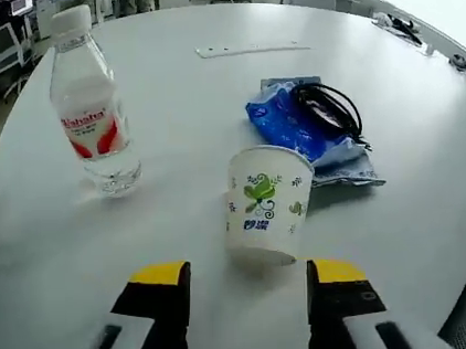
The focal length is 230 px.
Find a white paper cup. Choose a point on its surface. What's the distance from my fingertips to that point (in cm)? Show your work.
Where the fingertips would meet: pixel (244, 250), depth: about 12.4 cm
White paper cup: pixel (269, 176), depth: about 16.9 cm
Forward = object depth - fingertip depth = 16.9 - 12.4 = 4.5 cm
Right of the fingertips: about 1.8 cm
Down from the fingertips: about -3.9 cm
Distance = sqrt(forward^2 + right^2 + down^2) = sqrt(4.5^2 + 1.8^2 + (-3.9)^2) = 6.2 cm
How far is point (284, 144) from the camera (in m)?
0.252
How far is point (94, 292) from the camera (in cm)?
14.3
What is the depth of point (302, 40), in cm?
58.3
